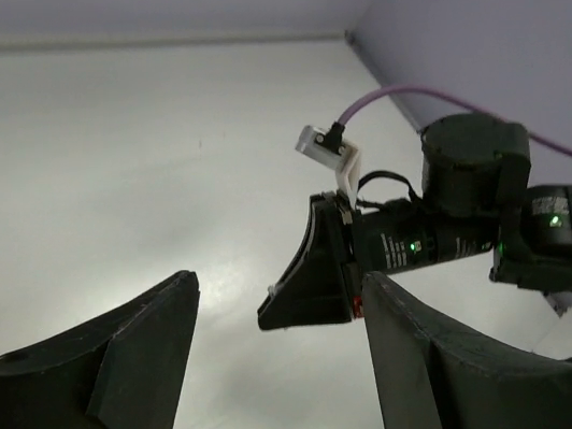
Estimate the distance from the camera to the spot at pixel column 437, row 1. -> around 31.8 in
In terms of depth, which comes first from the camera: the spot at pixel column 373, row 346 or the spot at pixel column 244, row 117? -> the spot at pixel column 373, row 346
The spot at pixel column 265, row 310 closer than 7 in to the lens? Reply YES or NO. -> NO
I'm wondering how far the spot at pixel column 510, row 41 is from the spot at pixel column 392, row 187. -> around 12.9 in
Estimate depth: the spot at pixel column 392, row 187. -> around 28.3 in
